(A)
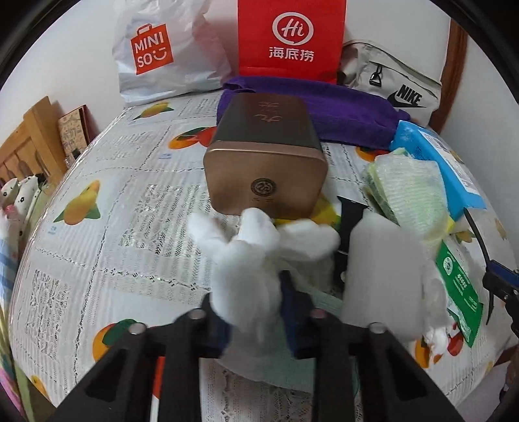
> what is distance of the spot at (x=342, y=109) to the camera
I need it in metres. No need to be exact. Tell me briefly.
0.31 meters from the camera.
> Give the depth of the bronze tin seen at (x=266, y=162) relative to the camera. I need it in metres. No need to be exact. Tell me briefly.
Roughly 0.12 meters from the viewpoint.
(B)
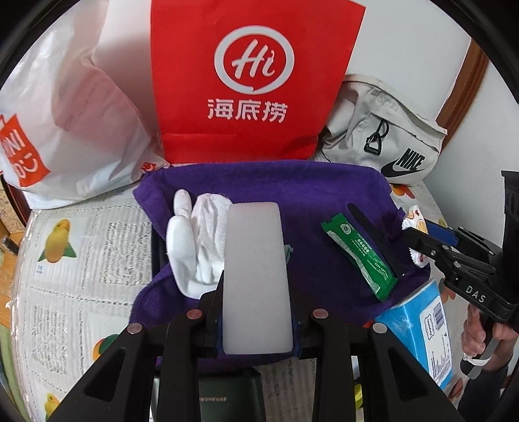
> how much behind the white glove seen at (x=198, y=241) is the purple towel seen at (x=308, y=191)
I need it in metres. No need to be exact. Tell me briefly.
By about 0.12 meters.
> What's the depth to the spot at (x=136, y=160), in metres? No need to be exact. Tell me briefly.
Estimated at 0.22 meters.
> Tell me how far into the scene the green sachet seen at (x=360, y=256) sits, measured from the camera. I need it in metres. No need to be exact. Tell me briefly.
Approximately 0.22 meters.
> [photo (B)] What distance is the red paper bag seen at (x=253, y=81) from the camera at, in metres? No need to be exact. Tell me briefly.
Roughly 0.18 meters.
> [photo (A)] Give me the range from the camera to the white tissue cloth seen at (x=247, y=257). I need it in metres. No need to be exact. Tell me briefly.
0.08 meters or so.
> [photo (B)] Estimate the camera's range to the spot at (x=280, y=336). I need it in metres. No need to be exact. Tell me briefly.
0.08 meters or so.
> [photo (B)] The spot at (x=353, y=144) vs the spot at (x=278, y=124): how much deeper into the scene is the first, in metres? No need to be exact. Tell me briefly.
By about 0.05 meters.
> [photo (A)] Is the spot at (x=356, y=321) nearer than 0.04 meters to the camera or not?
nope
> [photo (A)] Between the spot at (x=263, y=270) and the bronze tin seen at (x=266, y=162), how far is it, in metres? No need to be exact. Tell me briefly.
approx 0.07 meters
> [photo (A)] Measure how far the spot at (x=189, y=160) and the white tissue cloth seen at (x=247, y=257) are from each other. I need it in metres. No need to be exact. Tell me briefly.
They're about 0.16 meters apart.
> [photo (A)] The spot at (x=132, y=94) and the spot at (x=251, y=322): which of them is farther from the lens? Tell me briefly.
I think the spot at (x=132, y=94).
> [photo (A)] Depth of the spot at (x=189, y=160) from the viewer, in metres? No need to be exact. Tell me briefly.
I'd estimate 0.20 meters.
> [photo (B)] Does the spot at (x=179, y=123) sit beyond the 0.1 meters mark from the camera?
yep
